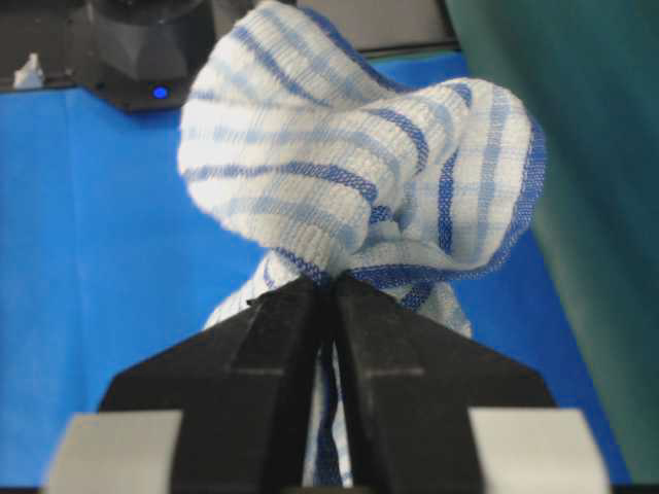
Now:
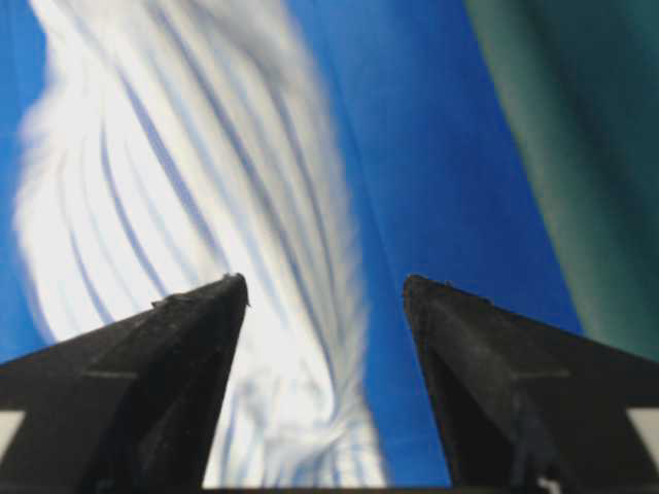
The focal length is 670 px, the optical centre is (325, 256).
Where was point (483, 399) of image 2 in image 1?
on the gripper
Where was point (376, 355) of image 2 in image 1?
hidden
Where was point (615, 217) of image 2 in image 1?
[635, 317]
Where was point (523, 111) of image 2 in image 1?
[543, 217]
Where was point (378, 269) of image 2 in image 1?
hidden
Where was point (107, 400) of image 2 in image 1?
on the gripper
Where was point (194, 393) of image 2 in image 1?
on the gripper
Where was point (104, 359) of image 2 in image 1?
on the gripper
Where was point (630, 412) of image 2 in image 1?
on the gripper
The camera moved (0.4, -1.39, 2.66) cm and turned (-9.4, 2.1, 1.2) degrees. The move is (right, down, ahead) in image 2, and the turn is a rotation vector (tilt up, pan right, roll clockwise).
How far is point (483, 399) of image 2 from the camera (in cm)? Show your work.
In image 1: it moves with the camera, so can't triangulate
Estimated depth ~ 10.1 cm
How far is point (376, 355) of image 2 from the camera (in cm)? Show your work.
In image 1: hidden, so can't triangulate
Estimated depth ~ 52.2 cm
